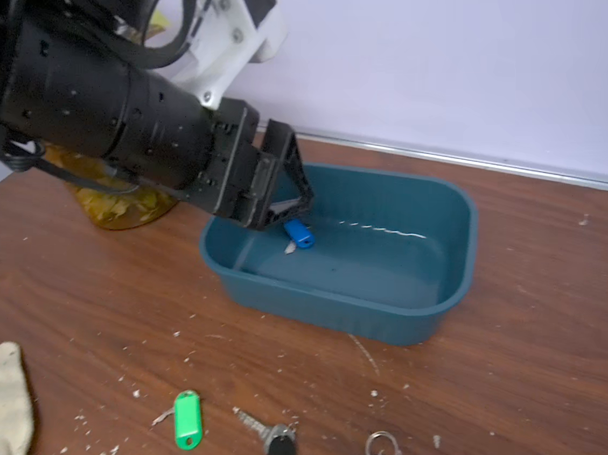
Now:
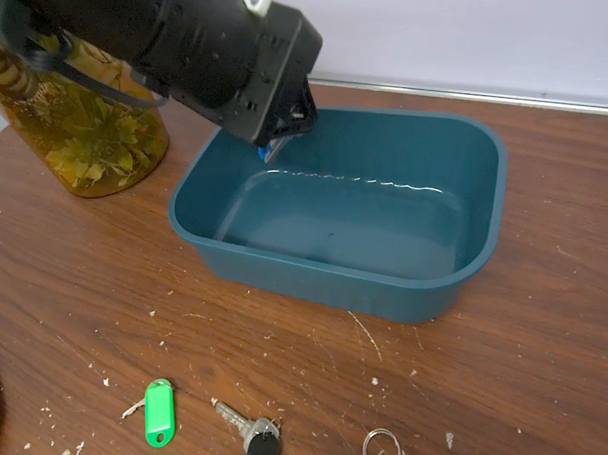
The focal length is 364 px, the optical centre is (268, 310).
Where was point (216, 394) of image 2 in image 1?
[237, 404]
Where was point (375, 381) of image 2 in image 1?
[374, 393]
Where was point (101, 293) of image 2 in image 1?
[127, 316]
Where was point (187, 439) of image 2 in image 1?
[213, 442]
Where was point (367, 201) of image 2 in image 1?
[362, 243]
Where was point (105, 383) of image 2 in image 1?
[135, 394]
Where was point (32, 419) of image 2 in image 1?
[67, 426]
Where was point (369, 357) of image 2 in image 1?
[368, 373]
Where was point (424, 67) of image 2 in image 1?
[408, 133]
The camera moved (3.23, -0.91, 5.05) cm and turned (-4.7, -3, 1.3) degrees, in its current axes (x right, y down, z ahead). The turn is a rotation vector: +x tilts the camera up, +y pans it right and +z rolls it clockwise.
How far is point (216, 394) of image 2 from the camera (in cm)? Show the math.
In image 1: (237, 404)
Lens distortion: small
Without the rotation = (237, 404) rotated by (4.7, 3, -1.3) degrees = (258, 373)
Parallax in x = 258 − 216 = 42 px
Pixels from centre = 258 − 268 = -10 px
Depth = (focal length × move right − pixels from centre × move ahead) ÷ parallax = (364 × 3.23 − (-10) × 5.05) ÷ 42 = (1175.72 − (-50.5)) ÷ 42 = 1226.22 ÷ 42 = 29.2 cm
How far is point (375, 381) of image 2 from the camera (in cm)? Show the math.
In image 1: (374, 393)
Lens distortion: small
Without the rotation = (374, 393) rotated by (4.7, 3, -1.3) degrees = (395, 361)
Parallax in x = 395 − 375 = 20 px
Pixels from centre = 395 − 268 = 127 px
Depth = (focal length × move right − pixels from centre × move ahead) ÷ parallax = (364 × 3.23 − 127 × 5.05) ÷ 20 = (1175.72 − 641.35) ÷ 20 = 534.37 ÷ 20 = 26.7 cm
